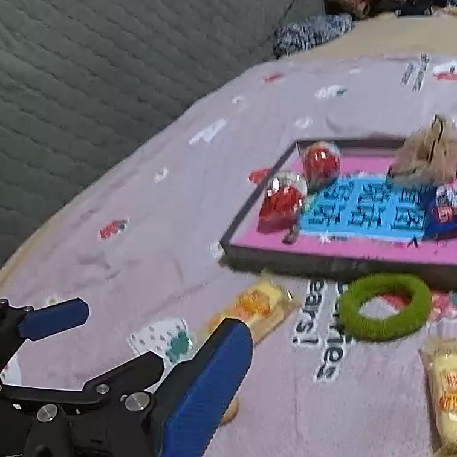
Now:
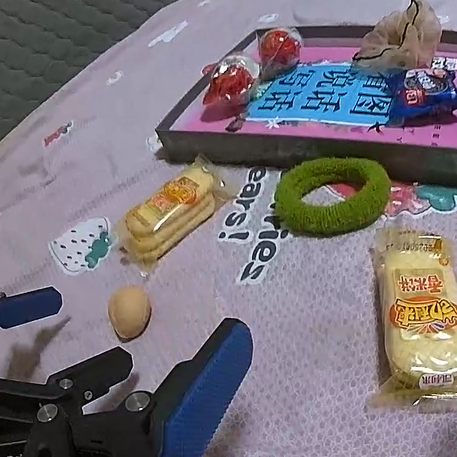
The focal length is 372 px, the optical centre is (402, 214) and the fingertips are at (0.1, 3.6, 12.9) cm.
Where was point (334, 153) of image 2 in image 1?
[382, 268]
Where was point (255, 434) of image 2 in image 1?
out of view
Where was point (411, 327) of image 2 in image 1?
[456, 411]
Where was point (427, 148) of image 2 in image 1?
out of view
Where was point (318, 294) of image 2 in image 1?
[382, 388]
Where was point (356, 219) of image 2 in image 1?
[407, 327]
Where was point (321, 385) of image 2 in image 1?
[390, 455]
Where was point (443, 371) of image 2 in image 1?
out of view
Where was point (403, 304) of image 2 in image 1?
[449, 394]
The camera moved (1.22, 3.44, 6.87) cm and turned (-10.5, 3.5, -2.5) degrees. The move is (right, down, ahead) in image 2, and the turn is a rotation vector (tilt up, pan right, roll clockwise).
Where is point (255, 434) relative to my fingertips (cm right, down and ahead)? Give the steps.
Match in image 1: out of view, so can't triangulate
Estimated depth ≈ 14.9 cm
Right of the camera ≈ -7.2 cm
Down from the camera ≈ 10.8 cm
Offset = (right, down, depth) - fingertips = (-7.2, 10.8, 14.9) - (0.1, 3.6, 12.9) = (-7.3, 7.2, 2.0) cm
Is that point where the fingertips would close? no
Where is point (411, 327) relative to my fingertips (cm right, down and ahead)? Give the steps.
Match in image 1: (456, 411)
Lens distortion: too large to triangulate
Estimated depth ≈ 17.1 cm
Right of the camera = (x - centre x) · depth / focal length = (411 - 402) · 17.1 / 372 = 0.4 cm
Down from the camera = (y - centre y) · depth / focal length = (327 - 214) · 17.1 / 372 = 5.2 cm
Offset = (right, down, depth) - fingertips = (0.4, 5.2, 17.1) - (0.1, 3.6, 12.9) = (0.3, 1.6, 4.2) cm
Is that point where the fingertips would close? no
